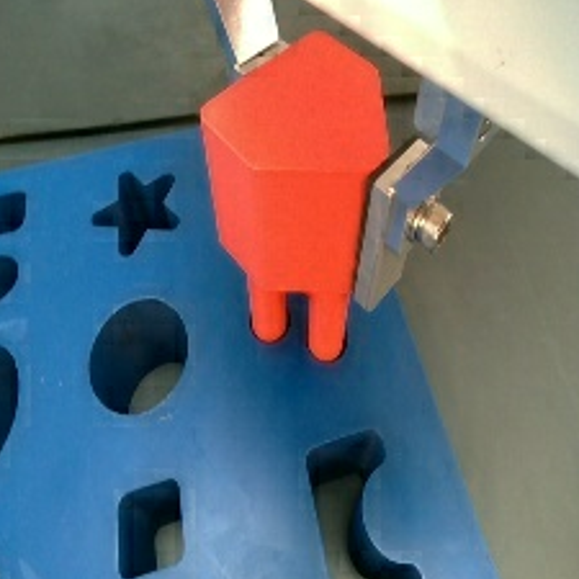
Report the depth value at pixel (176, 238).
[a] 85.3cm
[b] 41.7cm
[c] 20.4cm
c
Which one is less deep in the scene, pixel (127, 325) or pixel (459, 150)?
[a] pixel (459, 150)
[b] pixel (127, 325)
a
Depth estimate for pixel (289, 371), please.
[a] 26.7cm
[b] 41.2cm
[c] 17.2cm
c
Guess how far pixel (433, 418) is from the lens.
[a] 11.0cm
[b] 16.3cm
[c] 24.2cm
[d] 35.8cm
b
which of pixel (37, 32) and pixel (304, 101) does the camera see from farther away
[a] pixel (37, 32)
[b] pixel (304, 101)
a
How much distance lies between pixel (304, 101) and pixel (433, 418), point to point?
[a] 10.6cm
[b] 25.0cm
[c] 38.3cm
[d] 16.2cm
a
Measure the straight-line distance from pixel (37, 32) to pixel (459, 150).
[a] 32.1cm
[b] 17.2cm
a
